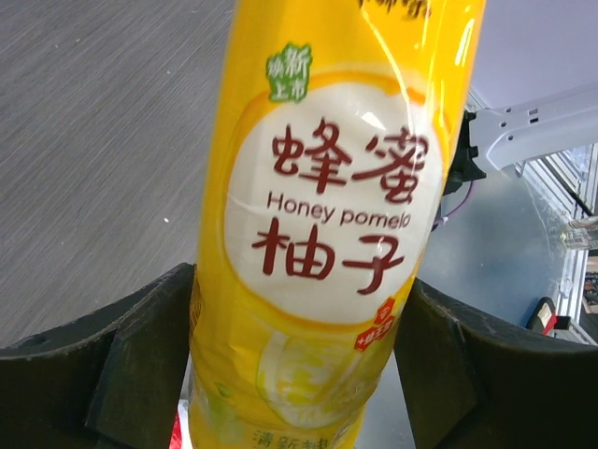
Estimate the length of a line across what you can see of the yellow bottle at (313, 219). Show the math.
Real size ≈ 5.9 cm
Edge pixels: (205, 199), (425, 240)
Apparent size = sqrt((425 - 205)^2 + (240 - 199)^2) = 224 px
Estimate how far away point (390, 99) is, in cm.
8.1
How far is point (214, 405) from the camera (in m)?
0.11
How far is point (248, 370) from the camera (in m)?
0.10
